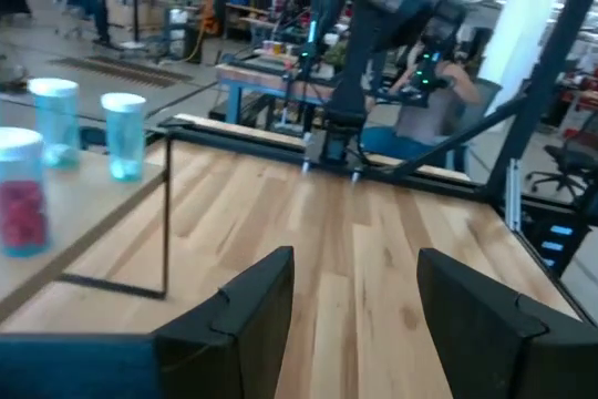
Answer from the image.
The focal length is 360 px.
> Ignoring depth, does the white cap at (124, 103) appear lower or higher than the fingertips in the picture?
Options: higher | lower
higher
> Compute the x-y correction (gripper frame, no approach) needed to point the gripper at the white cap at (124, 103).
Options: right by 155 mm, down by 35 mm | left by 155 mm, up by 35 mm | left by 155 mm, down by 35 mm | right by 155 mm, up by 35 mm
left by 155 mm, up by 35 mm
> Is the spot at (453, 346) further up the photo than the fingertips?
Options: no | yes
no
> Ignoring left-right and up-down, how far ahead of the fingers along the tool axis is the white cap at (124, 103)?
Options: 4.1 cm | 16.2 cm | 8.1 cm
16.2 cm
